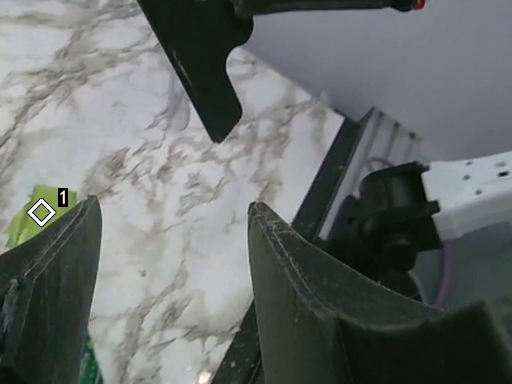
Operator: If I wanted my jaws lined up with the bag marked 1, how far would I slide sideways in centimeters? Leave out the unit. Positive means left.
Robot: 8.5
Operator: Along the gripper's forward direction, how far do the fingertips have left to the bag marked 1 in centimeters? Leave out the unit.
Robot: 8.1
